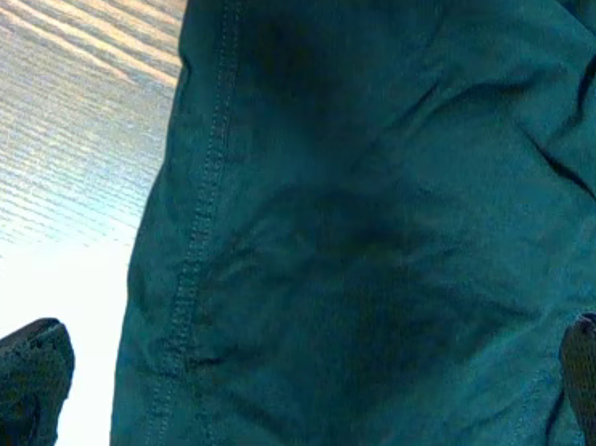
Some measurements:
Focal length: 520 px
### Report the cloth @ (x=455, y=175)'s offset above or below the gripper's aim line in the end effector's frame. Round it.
Down 7 centimetres.

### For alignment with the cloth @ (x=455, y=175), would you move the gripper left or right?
Right.

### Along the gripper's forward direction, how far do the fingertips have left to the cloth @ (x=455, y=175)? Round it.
Roughly 19 centimetres.

